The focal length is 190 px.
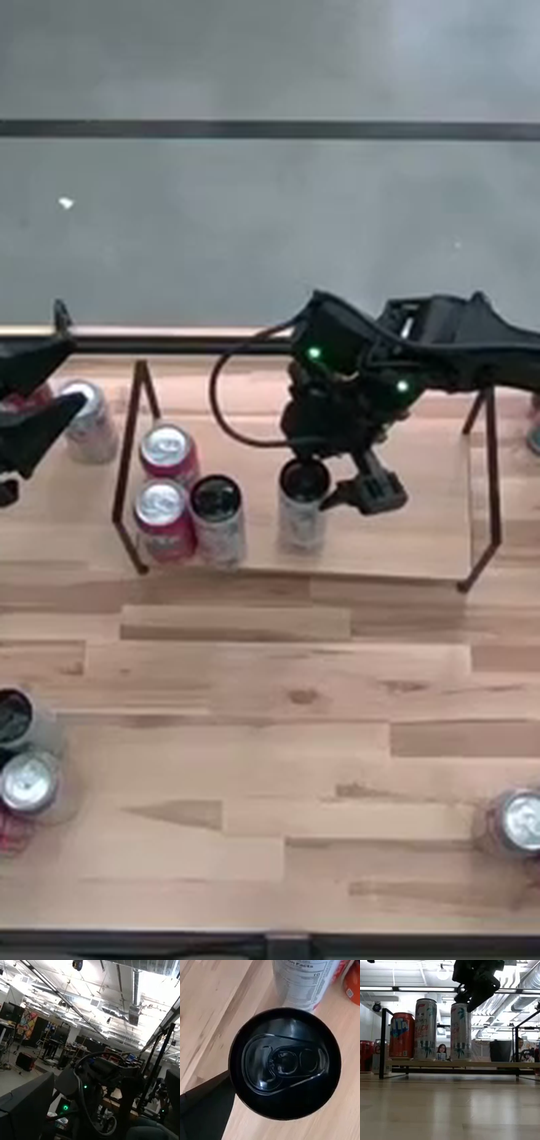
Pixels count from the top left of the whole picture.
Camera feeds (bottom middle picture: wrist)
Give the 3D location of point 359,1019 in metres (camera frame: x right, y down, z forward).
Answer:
(0.125, -0.042, 0.248)

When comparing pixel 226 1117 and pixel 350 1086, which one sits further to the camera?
pixel 350 1086

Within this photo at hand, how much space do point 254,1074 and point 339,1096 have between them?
6.75 inches

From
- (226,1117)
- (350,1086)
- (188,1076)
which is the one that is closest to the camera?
(226,1117)

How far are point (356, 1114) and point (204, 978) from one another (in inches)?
12.35

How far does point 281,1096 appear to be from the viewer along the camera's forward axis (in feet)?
0.334

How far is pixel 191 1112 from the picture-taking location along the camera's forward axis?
0.067 metres

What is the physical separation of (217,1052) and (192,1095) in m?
0.231

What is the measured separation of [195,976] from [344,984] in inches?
9.53

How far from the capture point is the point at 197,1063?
30.0 centimetres

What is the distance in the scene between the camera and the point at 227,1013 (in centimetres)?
30.8

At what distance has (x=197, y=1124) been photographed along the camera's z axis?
0.071 m

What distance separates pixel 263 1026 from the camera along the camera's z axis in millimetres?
105

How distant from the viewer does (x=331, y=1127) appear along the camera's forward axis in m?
0.231

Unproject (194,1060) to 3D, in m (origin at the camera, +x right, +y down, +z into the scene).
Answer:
(-0.116, 0.015, 0.301)

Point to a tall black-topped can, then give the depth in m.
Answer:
(285, 1062), 0.104 m

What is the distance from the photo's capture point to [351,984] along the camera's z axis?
0.726ft

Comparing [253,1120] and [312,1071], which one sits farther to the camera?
[253,1120]
